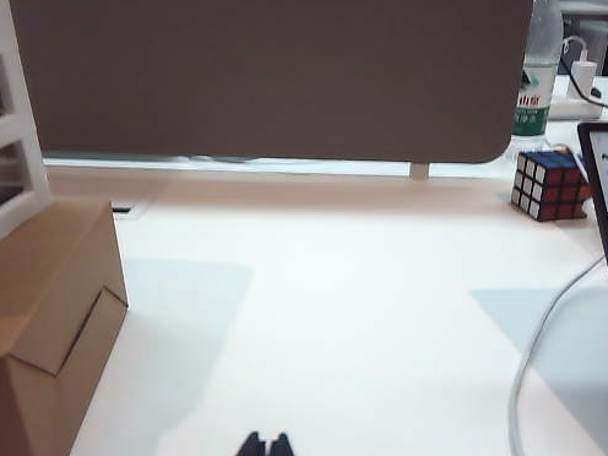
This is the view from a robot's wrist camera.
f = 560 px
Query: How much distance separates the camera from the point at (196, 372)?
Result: I'd say 0.36 m.
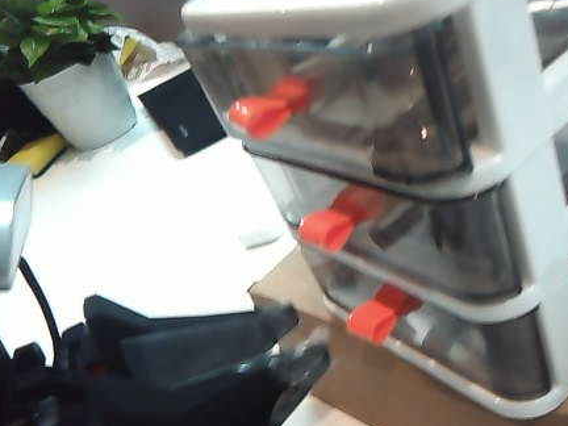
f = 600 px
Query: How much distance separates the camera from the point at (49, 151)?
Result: I'd say 1.03 m.
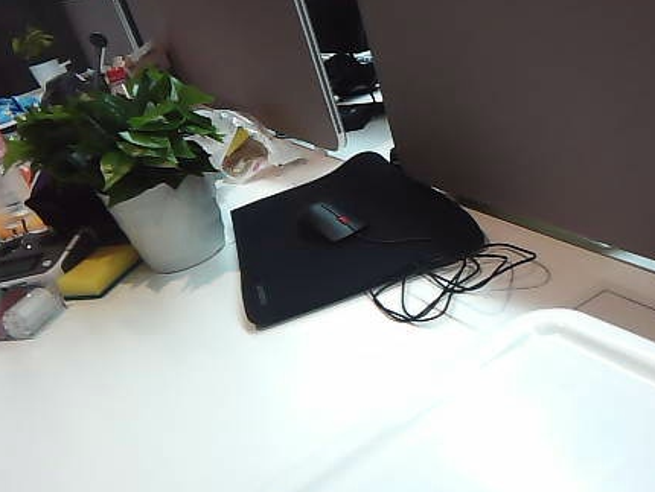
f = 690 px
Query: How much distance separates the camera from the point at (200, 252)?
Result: I'd say 0.96 m.
